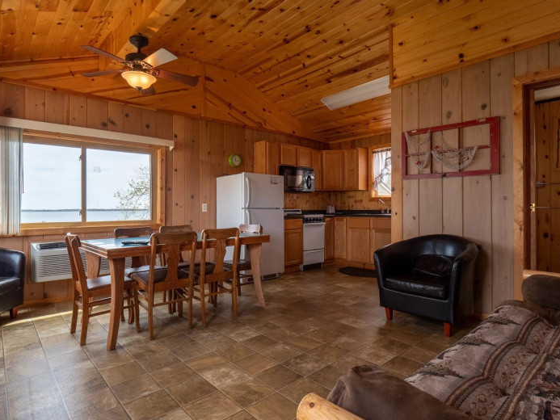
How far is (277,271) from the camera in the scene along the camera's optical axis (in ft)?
16.4

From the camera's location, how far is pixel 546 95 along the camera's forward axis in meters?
4.15

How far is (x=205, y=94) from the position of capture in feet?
15.8

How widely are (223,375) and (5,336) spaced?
2.03m

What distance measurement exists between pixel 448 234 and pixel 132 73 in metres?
3.36

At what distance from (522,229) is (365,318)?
1.59m

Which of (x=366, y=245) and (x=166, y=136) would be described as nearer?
(x=166, y=136)

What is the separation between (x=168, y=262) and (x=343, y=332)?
5.35ft

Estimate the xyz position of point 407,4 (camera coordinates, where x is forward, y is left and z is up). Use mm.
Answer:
(3497, -1368, 2213)

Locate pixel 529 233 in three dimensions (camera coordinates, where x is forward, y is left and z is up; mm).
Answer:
(2982, -2253, -215)

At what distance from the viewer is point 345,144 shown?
22.0ft

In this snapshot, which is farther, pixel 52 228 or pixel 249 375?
pixel 52 228

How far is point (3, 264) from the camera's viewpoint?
301 centimetres

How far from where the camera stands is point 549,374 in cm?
116

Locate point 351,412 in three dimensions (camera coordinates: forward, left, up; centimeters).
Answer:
(70, -15, -44)

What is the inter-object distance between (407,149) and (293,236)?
245 cm

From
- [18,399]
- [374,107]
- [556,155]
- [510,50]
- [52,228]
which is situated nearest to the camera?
[18,399]

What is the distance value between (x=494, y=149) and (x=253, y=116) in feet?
11.8

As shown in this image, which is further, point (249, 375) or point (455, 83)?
point (455, 83)

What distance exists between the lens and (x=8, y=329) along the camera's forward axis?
110 inches

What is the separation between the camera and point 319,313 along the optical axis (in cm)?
331

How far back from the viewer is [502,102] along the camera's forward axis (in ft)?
9.88

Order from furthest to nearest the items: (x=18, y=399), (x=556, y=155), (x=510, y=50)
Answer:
1. (x=556, y=155)
2. (x=510, y=50)
3. (x=18, y=399)
